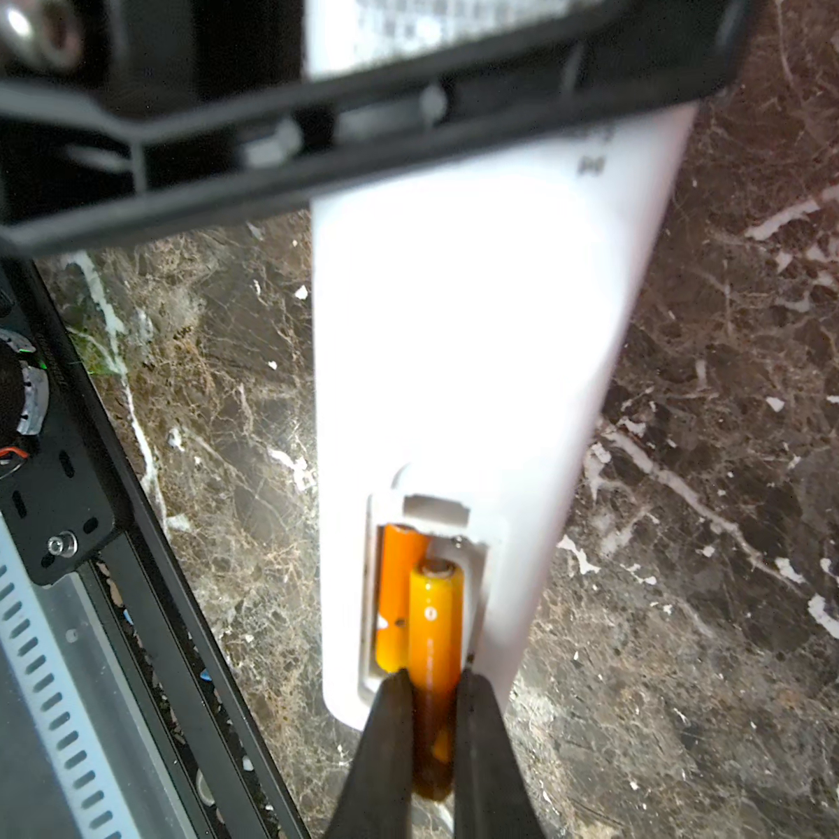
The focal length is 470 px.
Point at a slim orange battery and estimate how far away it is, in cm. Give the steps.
Location: (436, 578)
Endpoints: (432, 799), (437, 559)
Size in the image = sqrt((437 - 432)^2 + (799 - 559)^2) = 240 px
True size ≈ 4.4 cm
Depth = focal length * true size / size in the image = 470 * 4.4 / 240 = 8.6 cm
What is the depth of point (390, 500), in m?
0.09
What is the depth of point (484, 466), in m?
0.08
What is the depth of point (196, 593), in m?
0.25
